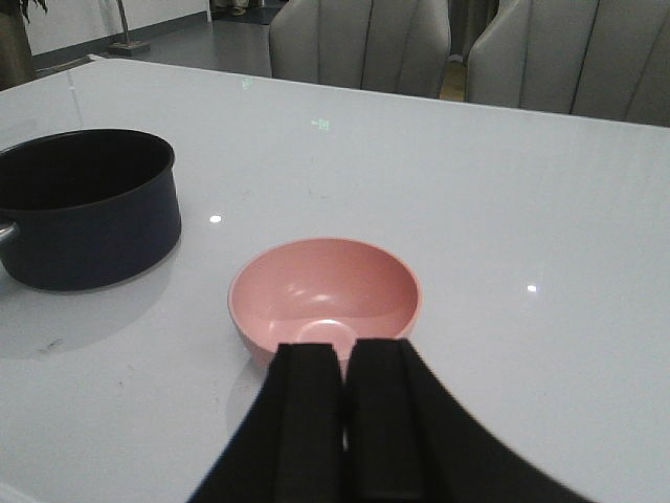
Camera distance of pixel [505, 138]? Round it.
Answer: The depth is 0.75 m.
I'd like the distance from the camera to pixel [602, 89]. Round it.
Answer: Around 1.15 m.
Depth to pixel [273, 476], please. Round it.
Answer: Depth: 0.08 m.
